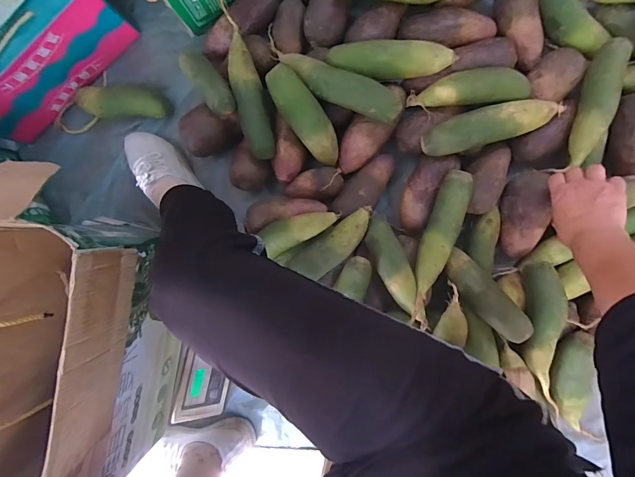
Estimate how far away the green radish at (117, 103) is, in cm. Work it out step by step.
Edges: (75, 101), (169, 101)
Actual span ≈ 18.5 cm
Span in the image = 169 - 75 = 94 px
Focal length ≈ 330 px
Distance = focal length · actual span / span in the image = 330 · 18.5 / 94 = 64.9 cm
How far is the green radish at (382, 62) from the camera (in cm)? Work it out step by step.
Edges: (325, 58), (456, 58)
Actual span ≈ 21.7 cm
Span in the image = 456 - 325 = 131 px
Distance = focal length · actual span / span in the image = 330 · 21.7 / 131 = 54.7 cm
